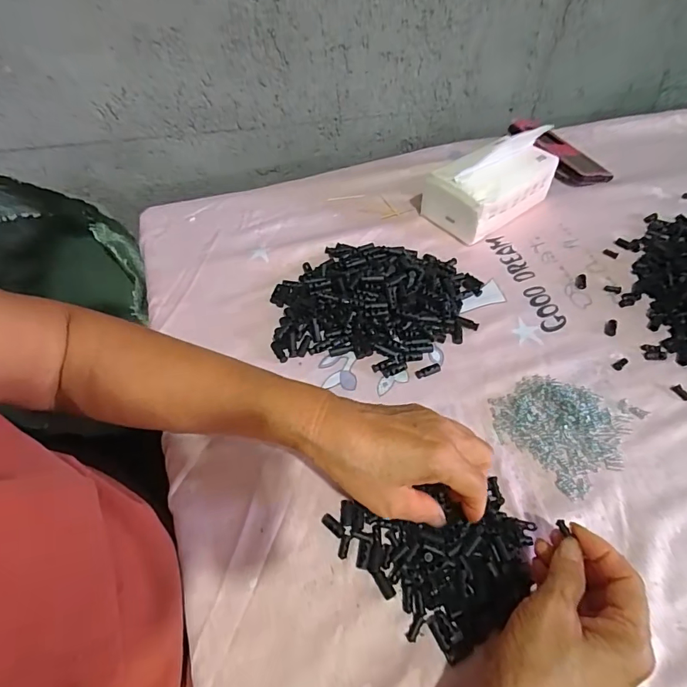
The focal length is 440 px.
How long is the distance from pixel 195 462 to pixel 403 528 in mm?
181

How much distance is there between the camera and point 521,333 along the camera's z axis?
1.565 feet

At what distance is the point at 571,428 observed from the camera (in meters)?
0.40

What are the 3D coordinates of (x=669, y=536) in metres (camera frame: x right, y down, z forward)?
(0.258, 0.153, 0.351)

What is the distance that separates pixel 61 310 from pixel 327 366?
23.2cm

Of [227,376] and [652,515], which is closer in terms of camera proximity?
[227,376]

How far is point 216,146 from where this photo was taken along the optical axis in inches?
32.64

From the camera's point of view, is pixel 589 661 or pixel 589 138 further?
pixel 589 138

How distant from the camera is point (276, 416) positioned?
0.30 m

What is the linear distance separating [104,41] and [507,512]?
32.42 inches

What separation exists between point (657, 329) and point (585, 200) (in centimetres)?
24.0

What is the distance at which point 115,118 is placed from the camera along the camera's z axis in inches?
29.47

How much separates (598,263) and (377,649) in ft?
1.60

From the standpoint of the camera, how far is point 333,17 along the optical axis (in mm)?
726

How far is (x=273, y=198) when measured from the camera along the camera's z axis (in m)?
0.61

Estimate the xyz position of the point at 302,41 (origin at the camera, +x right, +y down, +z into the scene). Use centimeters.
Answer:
(-6.8, -50.1, 73.8)

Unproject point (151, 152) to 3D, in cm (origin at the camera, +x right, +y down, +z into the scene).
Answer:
(-34.9, -34.7, 80.8)

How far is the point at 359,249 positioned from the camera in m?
0.53

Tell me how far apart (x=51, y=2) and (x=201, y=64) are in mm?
204

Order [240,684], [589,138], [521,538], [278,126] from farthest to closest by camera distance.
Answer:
[278,126], [589,138], [521,538], [240,684]

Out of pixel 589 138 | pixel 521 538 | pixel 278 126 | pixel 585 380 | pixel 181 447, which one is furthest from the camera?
pixel 278 126

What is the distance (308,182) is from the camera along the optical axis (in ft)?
2.10

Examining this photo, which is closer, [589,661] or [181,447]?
[589,661]
